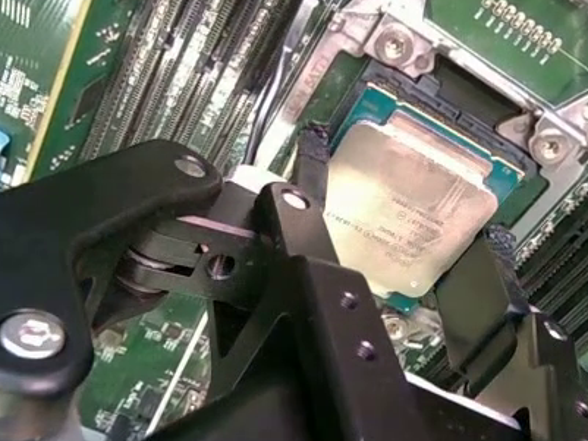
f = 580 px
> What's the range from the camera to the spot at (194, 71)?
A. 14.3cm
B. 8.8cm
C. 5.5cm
A. 14.3cm
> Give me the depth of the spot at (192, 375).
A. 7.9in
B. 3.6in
A. 7.9in
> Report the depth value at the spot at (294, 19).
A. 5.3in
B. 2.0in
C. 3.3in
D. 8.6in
A. 5.3in
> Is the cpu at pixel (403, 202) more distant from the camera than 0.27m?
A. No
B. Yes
A. No
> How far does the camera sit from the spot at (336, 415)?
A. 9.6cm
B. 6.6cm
B. 6.6cm
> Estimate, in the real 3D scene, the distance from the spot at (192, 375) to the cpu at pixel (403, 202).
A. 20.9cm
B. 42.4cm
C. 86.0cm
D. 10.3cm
D. 10.3cm
